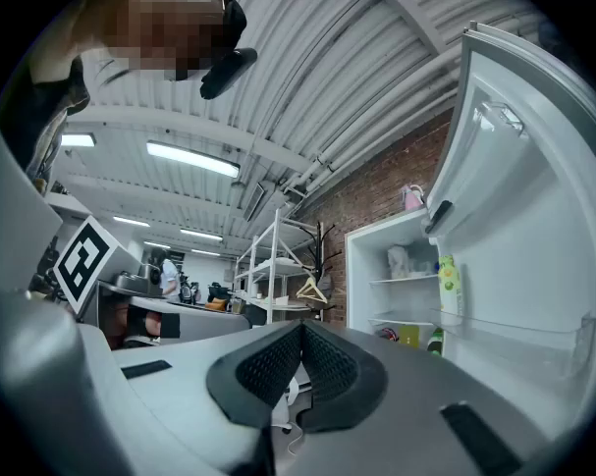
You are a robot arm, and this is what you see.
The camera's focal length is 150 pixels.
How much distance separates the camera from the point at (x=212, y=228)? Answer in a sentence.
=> In camera coordinates, the point at (x=212, y=228) has a depth of 162.6 in.
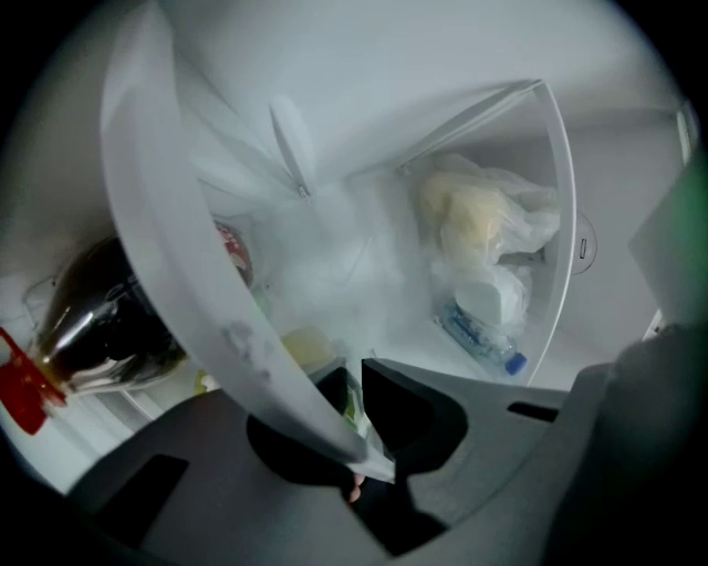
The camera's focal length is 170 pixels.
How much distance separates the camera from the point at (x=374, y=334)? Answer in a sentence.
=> In camera coordinates, the point at (x=374, y=334) has a depth of 15.3 in.
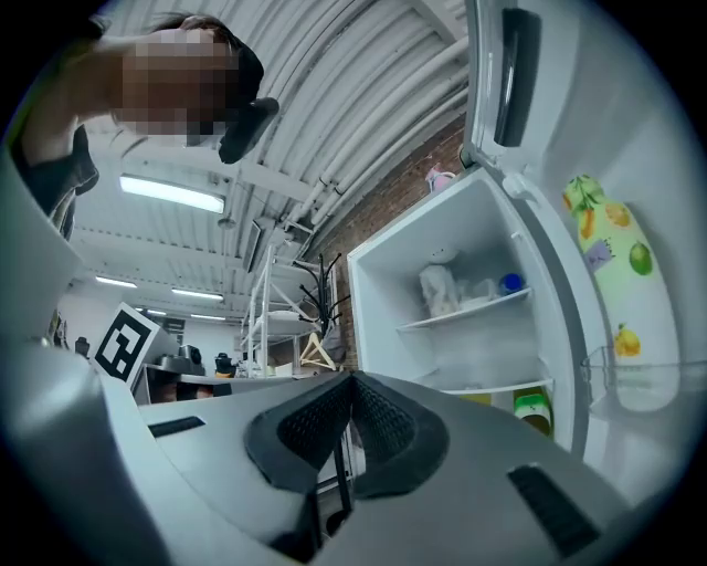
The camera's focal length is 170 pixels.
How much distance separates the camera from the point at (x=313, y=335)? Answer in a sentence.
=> In camera coordinates, the point at (x=313, y=335) has a depth of 34.7 in.
